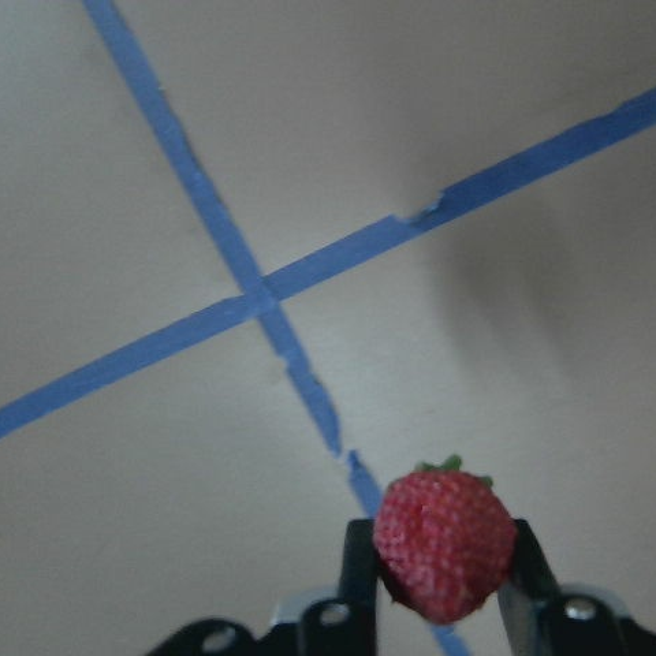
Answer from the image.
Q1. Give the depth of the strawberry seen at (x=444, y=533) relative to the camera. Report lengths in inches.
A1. approximately 5.1 inches

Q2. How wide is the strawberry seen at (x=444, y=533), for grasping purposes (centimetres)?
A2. approximately 3.0 centimetres

